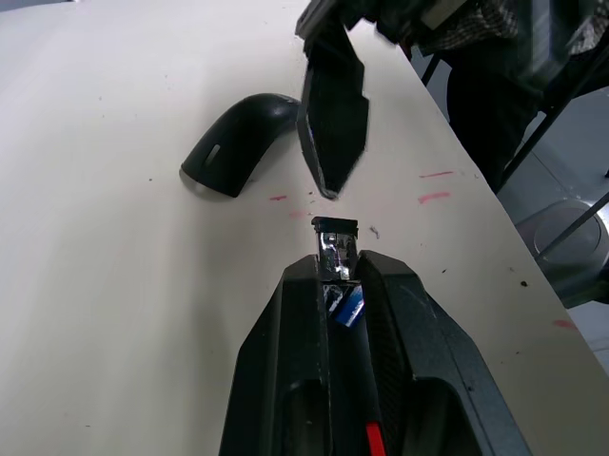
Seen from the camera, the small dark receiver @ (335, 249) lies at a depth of 11.0 cm.
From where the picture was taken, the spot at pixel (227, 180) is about 25.5 cm away.
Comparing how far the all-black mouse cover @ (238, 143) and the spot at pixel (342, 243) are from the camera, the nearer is the spot at pixel (342, 243).
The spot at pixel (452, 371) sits 6.1 cm from the camera.
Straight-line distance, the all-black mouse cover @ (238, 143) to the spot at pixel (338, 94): 13.1 cm.
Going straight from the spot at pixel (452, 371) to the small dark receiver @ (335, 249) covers 5.5 cm.
